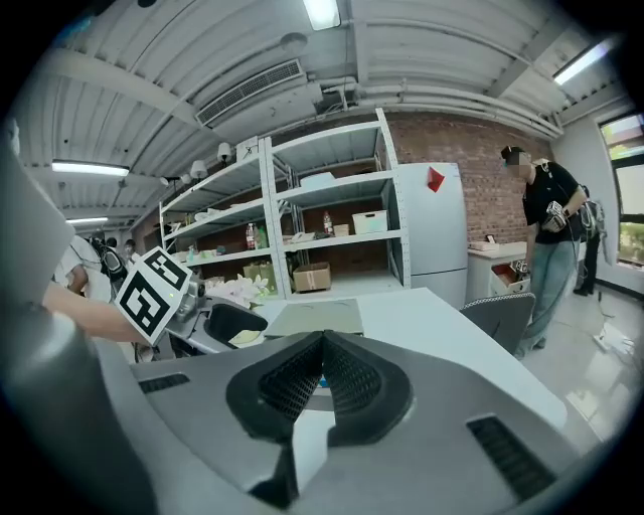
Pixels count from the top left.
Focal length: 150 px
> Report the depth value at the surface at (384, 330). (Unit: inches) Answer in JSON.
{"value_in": 14.1}
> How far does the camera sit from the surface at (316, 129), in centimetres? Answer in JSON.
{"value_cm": 157.6}
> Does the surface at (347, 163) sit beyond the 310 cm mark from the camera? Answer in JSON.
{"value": false}
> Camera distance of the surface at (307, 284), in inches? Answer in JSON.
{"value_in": 46.0}
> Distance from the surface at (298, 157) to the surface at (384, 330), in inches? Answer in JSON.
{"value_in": 59.5}
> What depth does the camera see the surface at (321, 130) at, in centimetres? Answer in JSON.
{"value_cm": 156.7}
